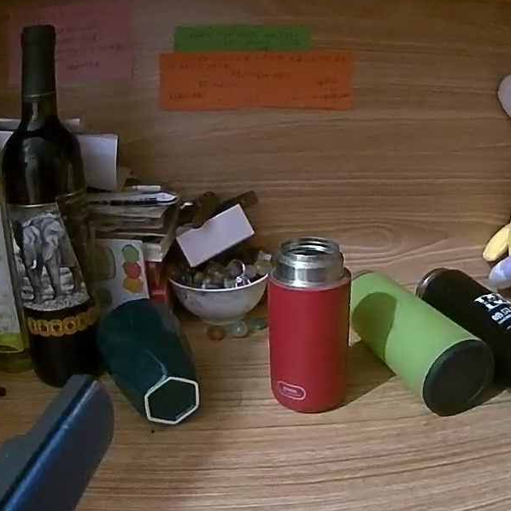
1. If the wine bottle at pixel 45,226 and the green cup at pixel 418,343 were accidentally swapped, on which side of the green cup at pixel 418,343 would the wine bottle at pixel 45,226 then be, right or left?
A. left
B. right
B. right
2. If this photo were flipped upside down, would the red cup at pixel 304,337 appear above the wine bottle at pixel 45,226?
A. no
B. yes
B. yes
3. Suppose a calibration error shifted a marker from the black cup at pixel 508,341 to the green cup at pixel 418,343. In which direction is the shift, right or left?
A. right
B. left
B. left
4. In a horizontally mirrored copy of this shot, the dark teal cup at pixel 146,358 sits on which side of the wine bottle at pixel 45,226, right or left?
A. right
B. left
B. left
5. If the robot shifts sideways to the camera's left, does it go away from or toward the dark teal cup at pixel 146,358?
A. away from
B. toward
B. toward
